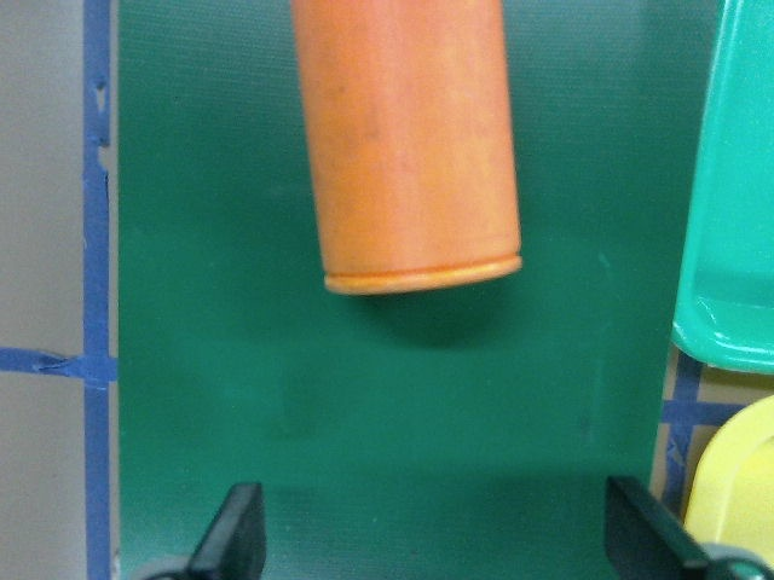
left/right + up/down from the tool axis to the orange cylinder 8 millimeters to the left; 100 millimeters up
